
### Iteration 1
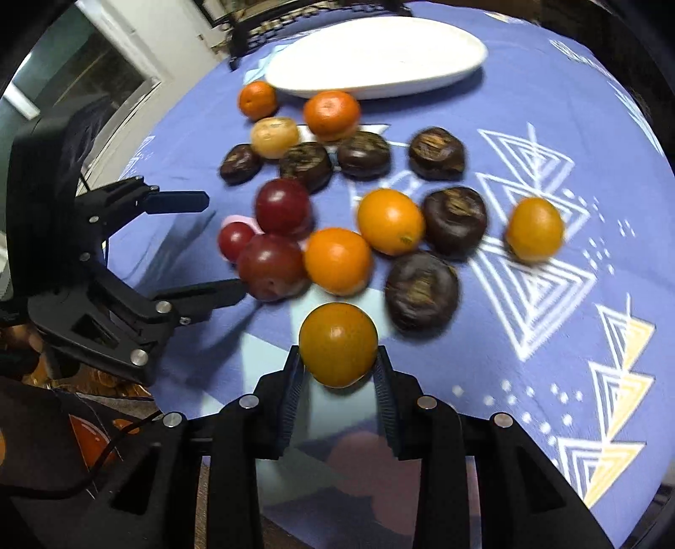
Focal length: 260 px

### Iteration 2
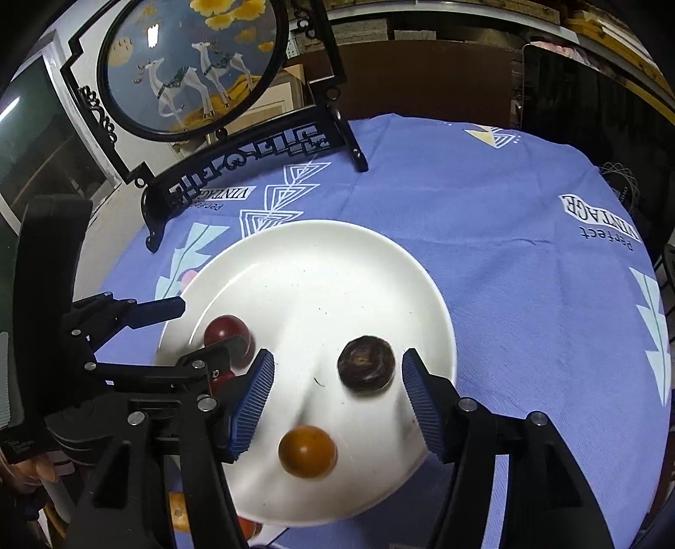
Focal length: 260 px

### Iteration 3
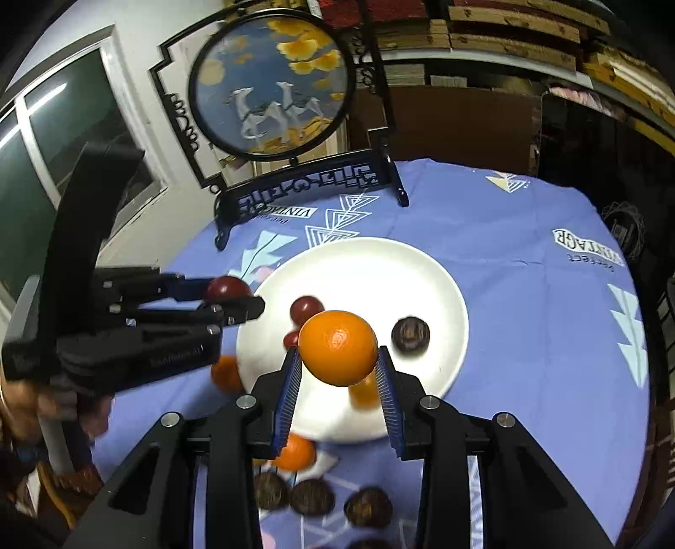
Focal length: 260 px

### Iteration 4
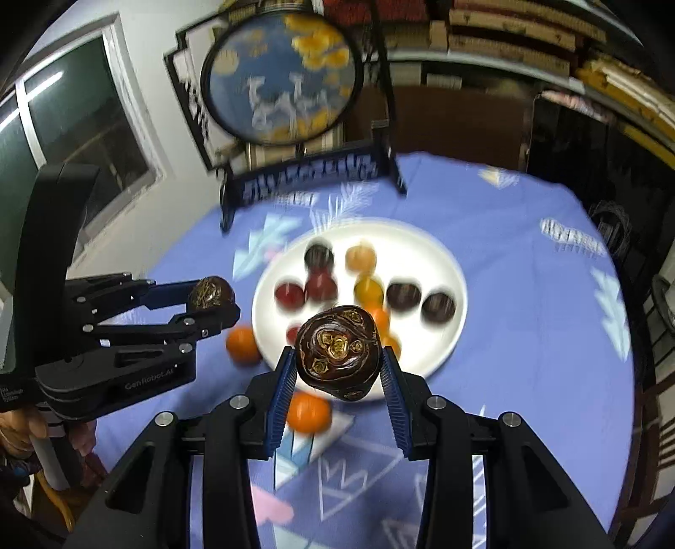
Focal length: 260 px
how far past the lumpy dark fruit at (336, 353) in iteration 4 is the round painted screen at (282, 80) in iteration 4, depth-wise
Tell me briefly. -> 24.7 centimetres more distance.
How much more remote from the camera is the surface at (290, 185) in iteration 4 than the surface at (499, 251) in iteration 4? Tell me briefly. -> by 19.0 centimetres
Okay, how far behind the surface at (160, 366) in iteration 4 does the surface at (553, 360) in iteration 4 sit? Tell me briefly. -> 12.9 centimetres.
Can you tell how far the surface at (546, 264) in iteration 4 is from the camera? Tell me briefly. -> Roughly 30.1 centimetres.
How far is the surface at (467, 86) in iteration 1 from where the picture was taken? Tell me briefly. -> Estimated at 17.7 centimetres.
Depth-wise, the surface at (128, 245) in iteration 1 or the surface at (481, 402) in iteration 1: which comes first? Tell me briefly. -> Looks like the surface at (481, 402) in iteration 1.
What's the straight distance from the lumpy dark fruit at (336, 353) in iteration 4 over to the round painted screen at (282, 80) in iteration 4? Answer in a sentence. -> They're about 48.4 centimetres apart.
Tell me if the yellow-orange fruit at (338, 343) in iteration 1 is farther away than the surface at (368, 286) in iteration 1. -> No.
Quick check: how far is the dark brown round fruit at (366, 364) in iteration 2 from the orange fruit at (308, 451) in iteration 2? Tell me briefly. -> About 6.7 centimetres apart.
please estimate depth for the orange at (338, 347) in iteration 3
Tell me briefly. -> 10.3 centimetres.
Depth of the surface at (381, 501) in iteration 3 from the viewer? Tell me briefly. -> Approximately 15.8 centimetres.
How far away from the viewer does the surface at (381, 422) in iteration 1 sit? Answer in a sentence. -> It's about 11.6 centimetres away.
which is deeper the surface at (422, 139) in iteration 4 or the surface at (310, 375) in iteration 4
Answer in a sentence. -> The surface at (422, 139) in iteration 4 is further away.
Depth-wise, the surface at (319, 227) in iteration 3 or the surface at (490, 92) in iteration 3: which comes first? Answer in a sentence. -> The surface at (319, 227) in iteration 3 is closer.
